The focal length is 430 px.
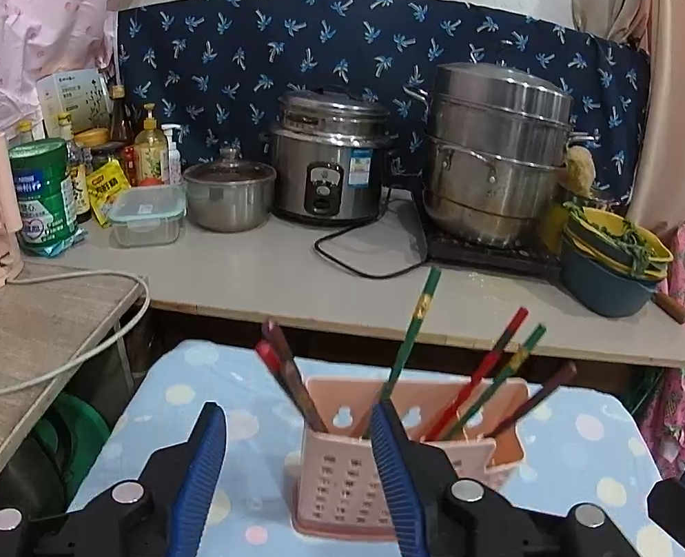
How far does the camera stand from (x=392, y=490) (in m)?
0.089

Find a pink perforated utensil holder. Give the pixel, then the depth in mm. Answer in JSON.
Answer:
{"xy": [351, 480], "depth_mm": 287}

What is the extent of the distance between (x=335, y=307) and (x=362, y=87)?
634 mm

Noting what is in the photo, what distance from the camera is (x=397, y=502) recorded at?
0.083m

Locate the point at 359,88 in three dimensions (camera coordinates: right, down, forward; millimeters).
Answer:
(50, -473, 984)

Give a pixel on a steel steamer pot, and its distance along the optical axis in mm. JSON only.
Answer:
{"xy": [495, 156], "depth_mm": 670}

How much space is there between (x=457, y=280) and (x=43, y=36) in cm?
103.3

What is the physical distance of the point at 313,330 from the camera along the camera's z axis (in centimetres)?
60.6

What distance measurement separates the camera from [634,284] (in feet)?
2.048

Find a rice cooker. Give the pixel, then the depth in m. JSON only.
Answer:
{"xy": [331, 170], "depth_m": 0.799}

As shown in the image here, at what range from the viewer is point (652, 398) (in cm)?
74.0

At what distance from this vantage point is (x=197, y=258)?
27.74 inches

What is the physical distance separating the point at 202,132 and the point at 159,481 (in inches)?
46.41

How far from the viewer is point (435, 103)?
29.00 inches

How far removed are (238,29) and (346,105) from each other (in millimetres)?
427

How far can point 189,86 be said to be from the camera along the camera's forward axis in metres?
1.016

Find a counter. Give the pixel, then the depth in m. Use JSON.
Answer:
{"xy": [267, 280], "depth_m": 0.667}

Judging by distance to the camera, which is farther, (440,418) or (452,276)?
(452,276)

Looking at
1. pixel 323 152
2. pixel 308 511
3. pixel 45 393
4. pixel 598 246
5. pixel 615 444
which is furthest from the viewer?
pixel 323 152

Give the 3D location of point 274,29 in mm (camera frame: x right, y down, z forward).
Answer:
(-152, -623, 916)

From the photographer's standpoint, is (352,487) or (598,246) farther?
(598,246)
